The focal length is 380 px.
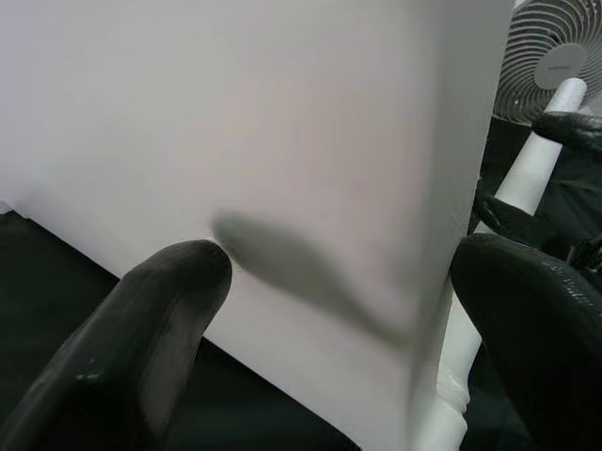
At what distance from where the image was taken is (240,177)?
3.37 inches

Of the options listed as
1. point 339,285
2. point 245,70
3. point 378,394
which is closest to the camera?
point 245,70

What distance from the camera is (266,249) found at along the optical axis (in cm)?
9.8

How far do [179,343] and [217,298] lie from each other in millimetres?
18

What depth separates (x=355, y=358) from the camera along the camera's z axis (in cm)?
11.3

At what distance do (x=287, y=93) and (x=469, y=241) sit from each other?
0.050m

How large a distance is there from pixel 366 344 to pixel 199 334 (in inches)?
1.85

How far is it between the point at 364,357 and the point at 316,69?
8.1 cm

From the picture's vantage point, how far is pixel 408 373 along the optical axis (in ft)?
0.343

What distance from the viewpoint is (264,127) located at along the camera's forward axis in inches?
2.84

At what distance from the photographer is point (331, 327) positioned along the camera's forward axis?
0.108m

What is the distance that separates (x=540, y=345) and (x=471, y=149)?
0.121 feet

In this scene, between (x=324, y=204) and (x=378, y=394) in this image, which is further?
(x=378, y=394)

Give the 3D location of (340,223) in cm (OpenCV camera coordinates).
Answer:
(0.8, 0.0, 7.9)

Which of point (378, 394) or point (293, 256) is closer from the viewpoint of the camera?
point (293, 256)

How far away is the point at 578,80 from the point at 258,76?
0.795 metres

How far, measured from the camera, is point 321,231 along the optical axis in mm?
84

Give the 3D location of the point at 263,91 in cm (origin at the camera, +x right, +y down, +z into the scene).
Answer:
(-0.7, -2.3, 6.7)

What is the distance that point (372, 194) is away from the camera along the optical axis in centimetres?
7.0

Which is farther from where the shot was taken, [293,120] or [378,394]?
[378,394]

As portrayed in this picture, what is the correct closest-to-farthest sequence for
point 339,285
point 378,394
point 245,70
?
point 245,70
point 339,285
point 378,394

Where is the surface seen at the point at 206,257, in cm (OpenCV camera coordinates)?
(-2.1, 0.7, 8.2)

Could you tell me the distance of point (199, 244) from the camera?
85 millimetres
